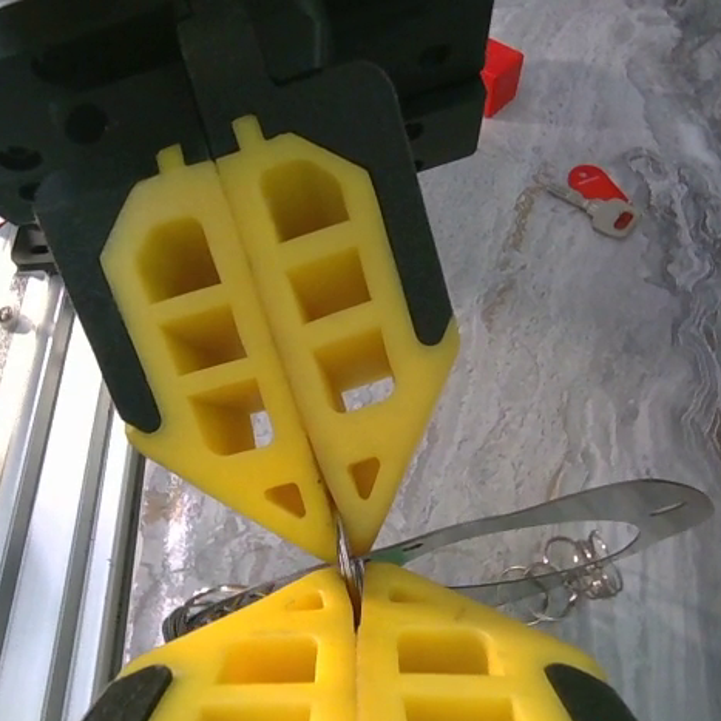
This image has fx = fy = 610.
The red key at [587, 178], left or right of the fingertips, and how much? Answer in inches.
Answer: Approximately 5.3 in right.
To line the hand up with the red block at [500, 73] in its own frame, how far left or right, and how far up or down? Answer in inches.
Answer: Move 3.5 in right and 3.2 in up.
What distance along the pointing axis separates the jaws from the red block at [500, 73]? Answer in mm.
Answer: Approx. 323 mm.
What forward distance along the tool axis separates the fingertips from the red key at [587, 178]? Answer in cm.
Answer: 28.9 cm along the approach axis.
